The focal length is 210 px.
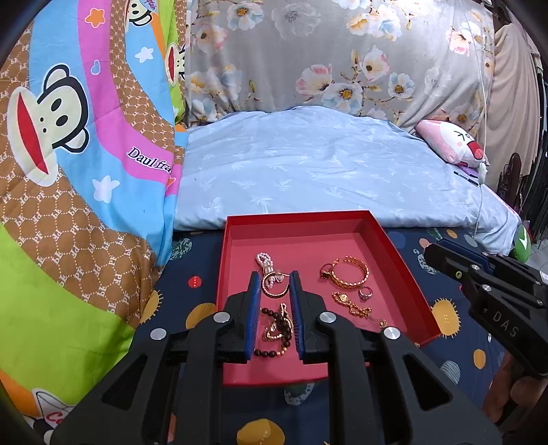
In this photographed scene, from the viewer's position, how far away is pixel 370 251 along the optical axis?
32.6 centimetres

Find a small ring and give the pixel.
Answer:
(365, 293)

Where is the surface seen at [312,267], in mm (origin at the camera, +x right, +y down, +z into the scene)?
(56, 66, 303)

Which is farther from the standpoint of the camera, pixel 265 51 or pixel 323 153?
pixel 265 51

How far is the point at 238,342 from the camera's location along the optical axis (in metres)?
0.07

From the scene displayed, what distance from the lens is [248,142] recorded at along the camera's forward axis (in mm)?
642

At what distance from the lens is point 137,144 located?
1.267 ft

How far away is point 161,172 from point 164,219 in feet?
0.41

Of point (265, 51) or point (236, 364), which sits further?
point (265, 51)

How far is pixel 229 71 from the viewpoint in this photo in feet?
2.60

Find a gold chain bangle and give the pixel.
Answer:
(349, 274)

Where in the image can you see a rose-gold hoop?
[276,293]

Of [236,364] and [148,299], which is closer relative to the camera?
[236,364]

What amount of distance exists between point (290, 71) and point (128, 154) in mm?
822

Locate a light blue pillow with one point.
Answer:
(325,171)

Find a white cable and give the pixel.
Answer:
(481, 192)

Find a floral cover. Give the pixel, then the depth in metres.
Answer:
(325,55), 0.731 metres

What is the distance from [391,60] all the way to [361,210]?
0.97m

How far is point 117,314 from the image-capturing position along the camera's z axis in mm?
188

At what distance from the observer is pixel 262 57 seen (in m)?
0.75

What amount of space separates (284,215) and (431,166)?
2.325ft

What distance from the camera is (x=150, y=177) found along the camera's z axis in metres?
0.36

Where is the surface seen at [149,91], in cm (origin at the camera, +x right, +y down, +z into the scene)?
(-35.6, -37.3, 43.5)
